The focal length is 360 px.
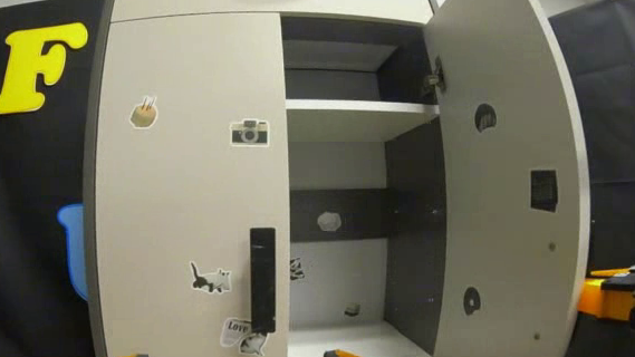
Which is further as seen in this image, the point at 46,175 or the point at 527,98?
the point at 46,175

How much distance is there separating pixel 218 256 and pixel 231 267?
0.89 inches

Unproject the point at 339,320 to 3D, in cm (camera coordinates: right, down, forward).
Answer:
(6.3, 36.4, 76.8)

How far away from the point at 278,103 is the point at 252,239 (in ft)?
0.644

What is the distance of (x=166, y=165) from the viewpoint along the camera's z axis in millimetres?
416

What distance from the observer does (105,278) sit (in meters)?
0.385

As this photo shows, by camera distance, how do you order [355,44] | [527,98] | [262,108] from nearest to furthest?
[527,98] → [262,108] → [355,44]

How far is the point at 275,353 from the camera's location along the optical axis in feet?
1.375

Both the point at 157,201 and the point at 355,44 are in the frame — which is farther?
the point at 355,44

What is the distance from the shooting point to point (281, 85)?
0.455m

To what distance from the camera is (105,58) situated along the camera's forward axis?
41.3 centimetres

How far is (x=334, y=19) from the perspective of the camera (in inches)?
19.82

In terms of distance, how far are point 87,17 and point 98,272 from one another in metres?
0.853

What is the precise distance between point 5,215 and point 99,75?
1.994ft

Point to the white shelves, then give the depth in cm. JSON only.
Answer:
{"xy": [355, 107], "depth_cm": 49.8}

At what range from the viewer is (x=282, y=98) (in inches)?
17.86

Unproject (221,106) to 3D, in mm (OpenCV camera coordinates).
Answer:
(-118, -104, 438)

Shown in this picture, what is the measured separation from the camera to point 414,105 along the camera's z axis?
1.712 ft
